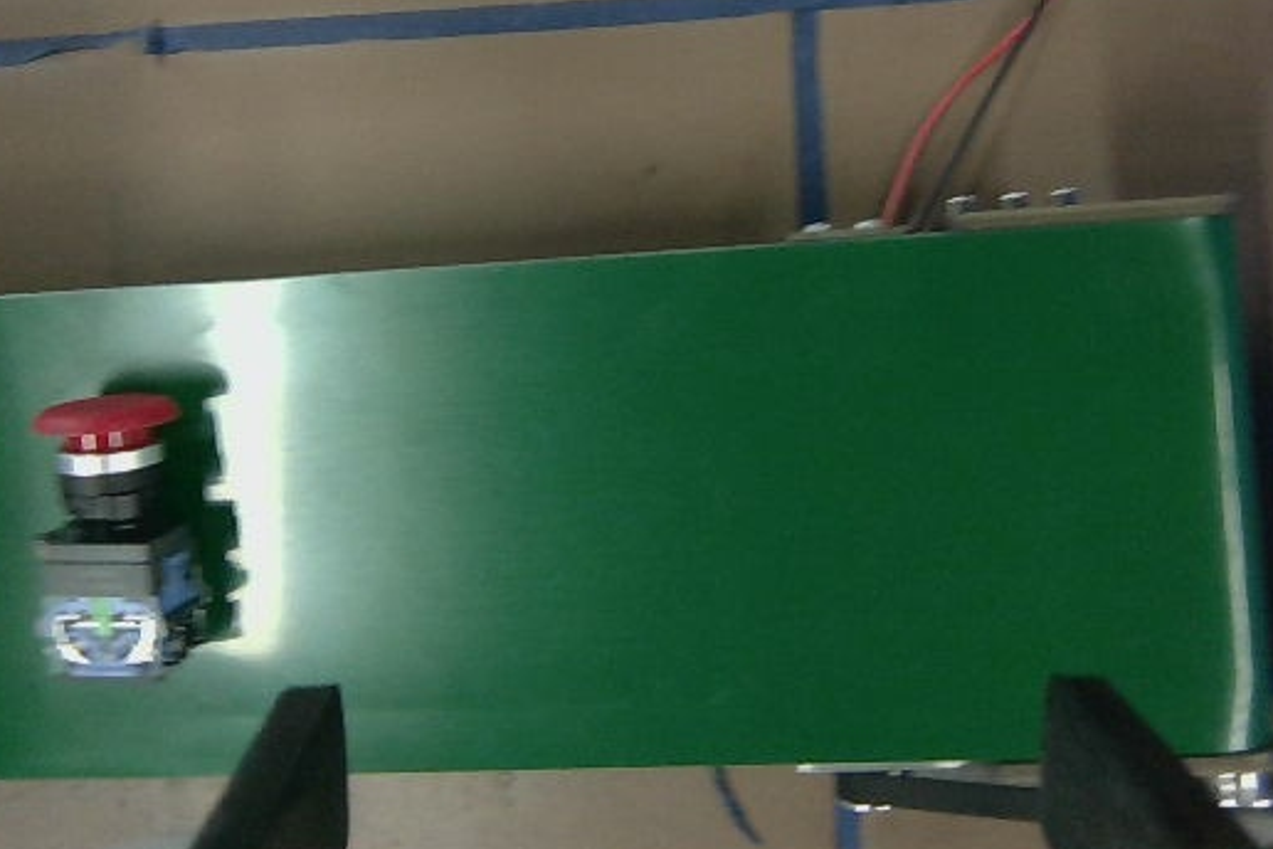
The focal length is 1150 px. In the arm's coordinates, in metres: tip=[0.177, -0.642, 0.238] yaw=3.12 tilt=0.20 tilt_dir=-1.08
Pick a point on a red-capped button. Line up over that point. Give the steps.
Red-capped button: pixel (112, 423)
Going straight down, the gripper lands at: (705, 528)
Offset right in the picture ~ -0.170 m
Offset up in the picture ~ 0.033 m
Picture right, in the arm's axes = (cos(yaw), sin(yaw)) = (cos(3.12), sin(3.12)) = (-1.000, 0.022)
Picture up, in the arm's axes = (-sin(yaw), cos(yaw)) = (-0.022, -1.000)
Move = offset right * picture right + offset up * picture up = -0.170 * (-1.000, 0.022) + 0.033 * (-0.022, -1.000) = (0.169, -0.037) m
New position = tip + move = (0.177, -0.642) + (0.169, -0.037) = (0.346, -0.679) m
Distance to move = sqrt(0.169**2 + (-0.037)**2) = 0.173 m
Already lined up (within 0.02 m)? 0.173 >= 0.02, so no
